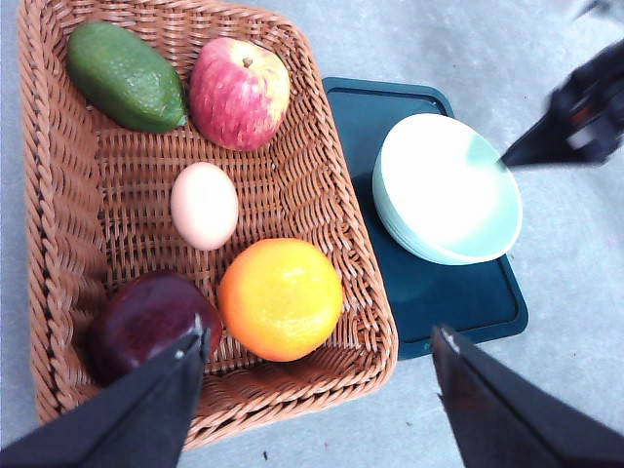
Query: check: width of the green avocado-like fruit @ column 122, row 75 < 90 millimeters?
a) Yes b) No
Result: a)
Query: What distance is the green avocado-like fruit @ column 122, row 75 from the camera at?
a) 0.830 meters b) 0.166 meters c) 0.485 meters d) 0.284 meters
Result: d)
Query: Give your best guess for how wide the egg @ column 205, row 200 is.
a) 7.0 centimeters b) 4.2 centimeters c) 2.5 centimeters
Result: b)
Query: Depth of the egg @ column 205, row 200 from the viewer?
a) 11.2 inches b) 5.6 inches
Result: a)
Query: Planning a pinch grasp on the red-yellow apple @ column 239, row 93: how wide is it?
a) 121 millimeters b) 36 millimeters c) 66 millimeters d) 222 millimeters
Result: c)
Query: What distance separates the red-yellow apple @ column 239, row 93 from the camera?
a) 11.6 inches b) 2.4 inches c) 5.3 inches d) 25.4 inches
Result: a)
